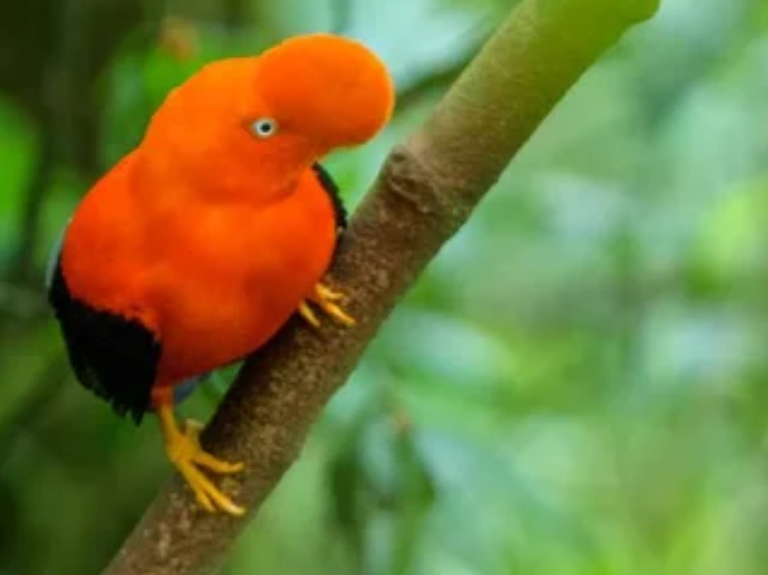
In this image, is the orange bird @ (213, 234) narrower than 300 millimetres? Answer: Yep
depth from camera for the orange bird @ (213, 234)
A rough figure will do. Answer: 1160 millimetres
